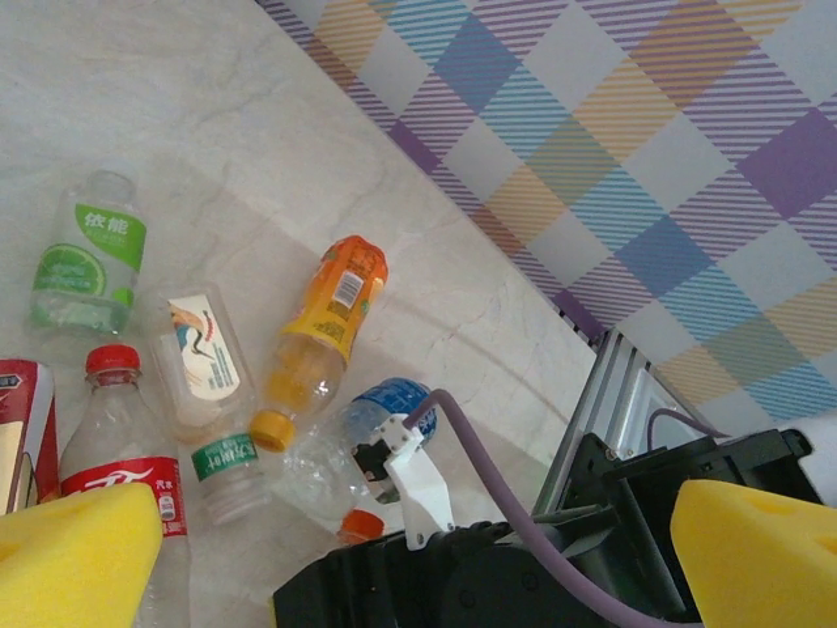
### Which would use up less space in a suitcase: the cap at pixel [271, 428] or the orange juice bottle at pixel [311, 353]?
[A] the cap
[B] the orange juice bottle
[A] the cap

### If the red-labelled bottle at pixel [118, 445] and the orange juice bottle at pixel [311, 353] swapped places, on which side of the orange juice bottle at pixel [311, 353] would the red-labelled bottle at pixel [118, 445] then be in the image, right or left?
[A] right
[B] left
[A] right

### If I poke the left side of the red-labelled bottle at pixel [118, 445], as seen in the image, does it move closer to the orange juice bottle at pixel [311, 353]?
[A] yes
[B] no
[A] yes

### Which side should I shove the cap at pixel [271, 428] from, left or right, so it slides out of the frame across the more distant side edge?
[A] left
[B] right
[A] left

